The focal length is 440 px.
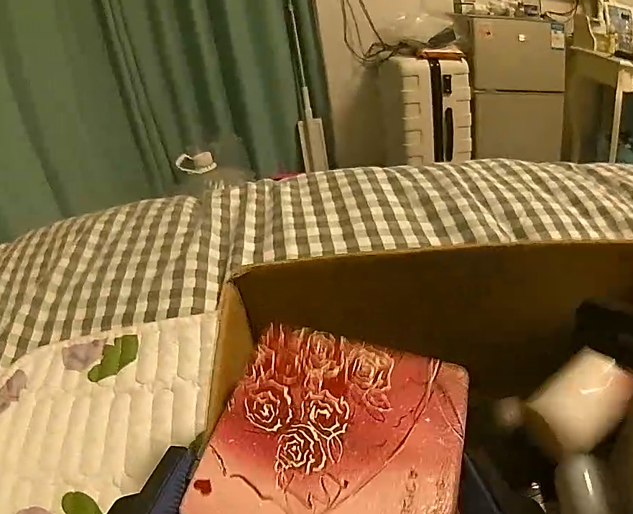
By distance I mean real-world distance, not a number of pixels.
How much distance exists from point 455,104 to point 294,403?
1.63m

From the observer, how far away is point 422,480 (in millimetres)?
97

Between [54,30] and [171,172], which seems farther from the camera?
[171,172]

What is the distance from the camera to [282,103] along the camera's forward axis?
199.5 centimetres

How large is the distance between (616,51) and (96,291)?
202.1cm

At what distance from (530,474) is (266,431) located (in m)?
0.15

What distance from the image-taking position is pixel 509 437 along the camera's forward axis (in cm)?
19.6

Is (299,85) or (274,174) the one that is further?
(274,174)

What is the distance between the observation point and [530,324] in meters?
0.20

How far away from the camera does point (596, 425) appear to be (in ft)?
0.54

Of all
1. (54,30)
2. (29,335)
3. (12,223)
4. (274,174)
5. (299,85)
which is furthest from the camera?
(274,174)

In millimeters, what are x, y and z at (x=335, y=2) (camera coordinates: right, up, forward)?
(77, 1128, 1708)

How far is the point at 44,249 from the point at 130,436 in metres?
0.28

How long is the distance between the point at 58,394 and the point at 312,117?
1926 millimetres

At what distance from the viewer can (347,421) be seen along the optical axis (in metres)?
0.11

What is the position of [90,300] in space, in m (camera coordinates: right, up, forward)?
(-0.186, -0.029, 0.330)

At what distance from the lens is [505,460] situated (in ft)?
0.62

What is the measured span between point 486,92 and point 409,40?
0.35 m

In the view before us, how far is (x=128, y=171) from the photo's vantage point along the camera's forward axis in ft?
6.13

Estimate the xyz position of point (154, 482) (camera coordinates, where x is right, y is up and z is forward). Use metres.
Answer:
(-0.038, -0.050, 0.087)

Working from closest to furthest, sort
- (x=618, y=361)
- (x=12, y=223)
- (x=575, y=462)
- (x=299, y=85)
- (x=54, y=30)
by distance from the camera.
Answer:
(x=618, y=361), (x=575, y=462), (x=12, y=223), (x=54, y=30), (x=299, y=85)

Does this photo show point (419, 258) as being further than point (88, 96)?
No

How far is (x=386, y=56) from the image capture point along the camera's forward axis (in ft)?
5.58
